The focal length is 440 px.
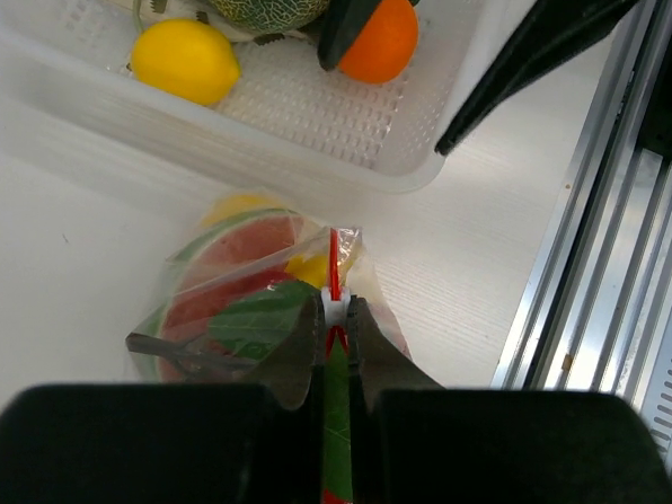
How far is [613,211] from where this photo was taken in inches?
15.87

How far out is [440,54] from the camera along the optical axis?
37.3cm

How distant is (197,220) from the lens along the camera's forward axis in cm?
39.2

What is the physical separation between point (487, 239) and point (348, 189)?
0.439 feet

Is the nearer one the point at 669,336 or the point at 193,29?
the point at 193,29

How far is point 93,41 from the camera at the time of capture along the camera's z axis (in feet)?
1.309

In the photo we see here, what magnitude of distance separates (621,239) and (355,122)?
270 millimetres

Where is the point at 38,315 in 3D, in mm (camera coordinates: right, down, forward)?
(-251, 53, 375)

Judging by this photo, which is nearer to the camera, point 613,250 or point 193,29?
point 193,29

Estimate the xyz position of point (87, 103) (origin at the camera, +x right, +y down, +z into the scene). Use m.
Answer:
(-0.228, -0.137, 0.406)

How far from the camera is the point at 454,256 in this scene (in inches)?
15.43

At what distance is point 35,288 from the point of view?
14.89 inches

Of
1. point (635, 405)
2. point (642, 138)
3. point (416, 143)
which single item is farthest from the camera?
point (642, 138)

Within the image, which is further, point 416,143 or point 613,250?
point 613,250

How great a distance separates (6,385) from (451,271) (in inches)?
15.20

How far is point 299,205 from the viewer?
1.297 ft

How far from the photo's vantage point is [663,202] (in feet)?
1.331

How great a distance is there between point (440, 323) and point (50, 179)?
368 millimetres

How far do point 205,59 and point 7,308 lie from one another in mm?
267

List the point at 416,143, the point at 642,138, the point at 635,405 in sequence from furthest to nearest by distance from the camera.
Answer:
the point at 642,138
the point at 635,405
the point at 416,143

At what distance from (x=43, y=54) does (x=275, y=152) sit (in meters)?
0.176

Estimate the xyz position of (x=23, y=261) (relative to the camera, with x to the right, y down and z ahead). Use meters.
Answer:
(-0.269, 0.008, 0.382)

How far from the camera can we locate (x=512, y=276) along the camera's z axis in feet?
1.283
